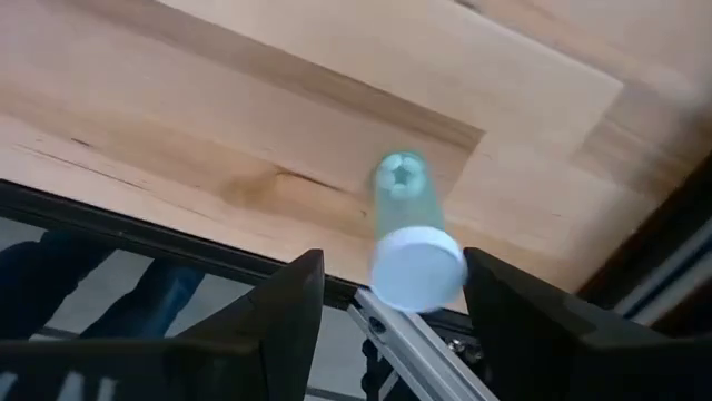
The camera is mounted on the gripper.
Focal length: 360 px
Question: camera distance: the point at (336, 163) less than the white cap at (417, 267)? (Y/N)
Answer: N

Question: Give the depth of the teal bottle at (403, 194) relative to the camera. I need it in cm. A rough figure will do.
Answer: 13 cm

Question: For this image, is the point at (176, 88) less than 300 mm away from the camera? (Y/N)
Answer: Y

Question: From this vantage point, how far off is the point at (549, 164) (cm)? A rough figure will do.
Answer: 15 cm

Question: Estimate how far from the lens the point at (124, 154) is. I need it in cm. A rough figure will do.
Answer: 15 cm

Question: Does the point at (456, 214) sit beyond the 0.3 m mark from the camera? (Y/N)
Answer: N

